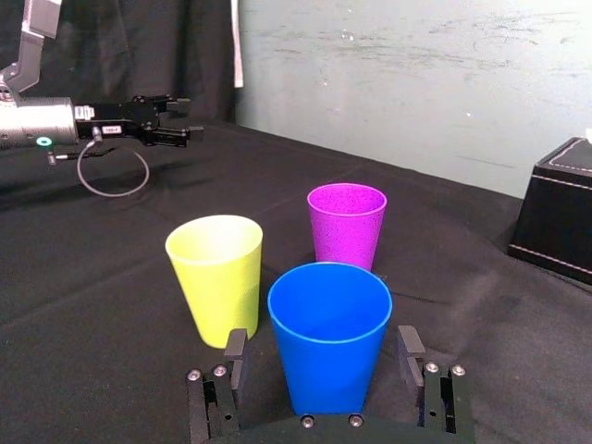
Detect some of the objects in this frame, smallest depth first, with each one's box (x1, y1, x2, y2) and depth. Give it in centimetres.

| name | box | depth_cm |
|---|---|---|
| blue plastic cup | [267, 263, 393, 414] | 22.8 |
| purple plastic cup | [307, 183, 388, 271] | 27.0 |
| yellow plastic cup | [166, 215, 263, 349] | 27.1 |
| black leather box | [508, 138, 592, 284] | 32.5 |

